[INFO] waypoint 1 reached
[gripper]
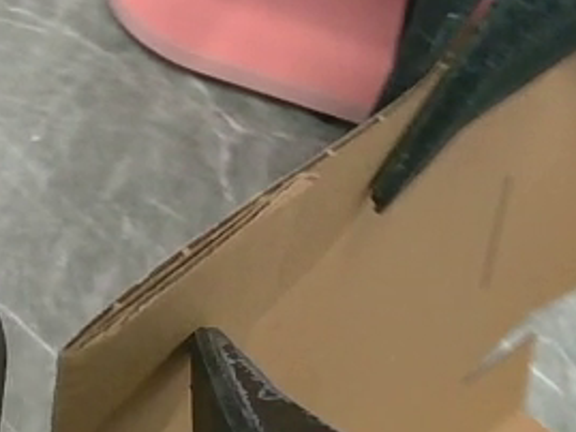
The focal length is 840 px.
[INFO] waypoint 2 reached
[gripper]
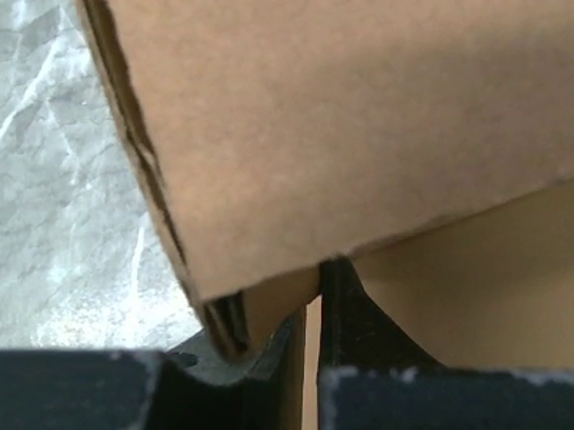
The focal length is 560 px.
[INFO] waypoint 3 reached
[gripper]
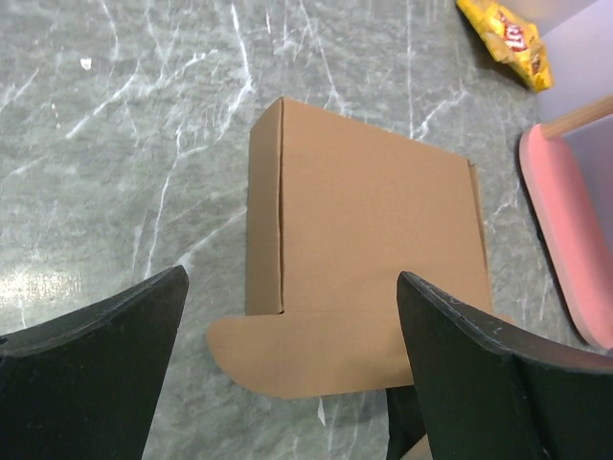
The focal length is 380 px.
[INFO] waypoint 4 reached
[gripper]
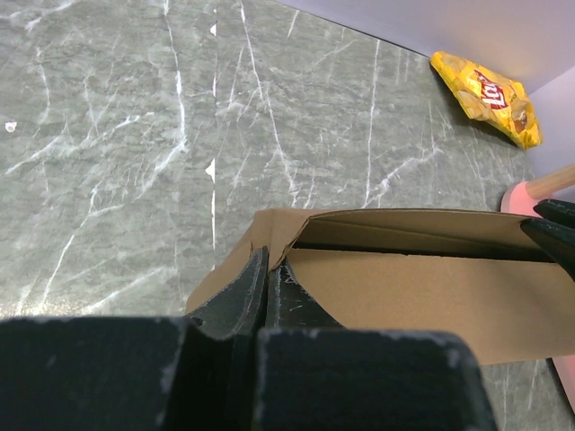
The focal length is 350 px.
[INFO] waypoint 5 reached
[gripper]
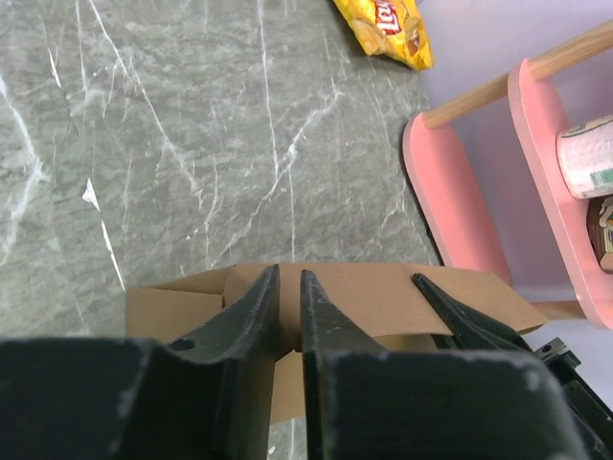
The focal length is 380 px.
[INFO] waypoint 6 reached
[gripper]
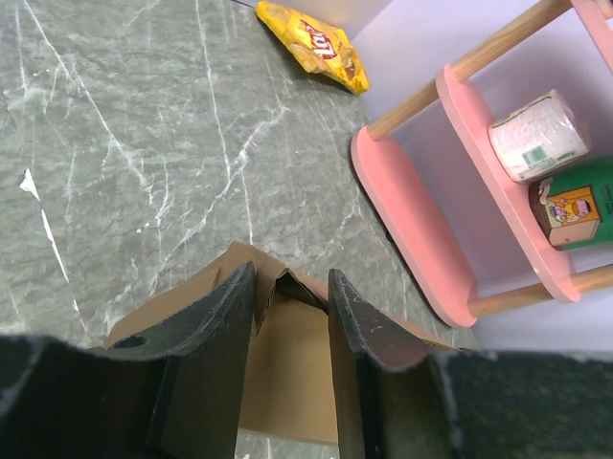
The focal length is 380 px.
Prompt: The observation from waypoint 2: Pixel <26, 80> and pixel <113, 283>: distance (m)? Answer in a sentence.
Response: The direct distance between pixel <26, 80> and pixel <113, 283> works out to 0.098 m.

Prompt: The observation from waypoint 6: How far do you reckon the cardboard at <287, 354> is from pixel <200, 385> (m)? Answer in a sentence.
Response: The cardboard at <287, 354> and pixel <200, 385> are 0.105 m apart.

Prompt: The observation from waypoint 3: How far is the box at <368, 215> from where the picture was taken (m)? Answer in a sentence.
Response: The estimated depth of the box at <368, 215> from the camera is 0.338 m.

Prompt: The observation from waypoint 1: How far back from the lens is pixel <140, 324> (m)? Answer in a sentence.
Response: Pixel <140, 324> appears at a camera distance of 0.127 m.

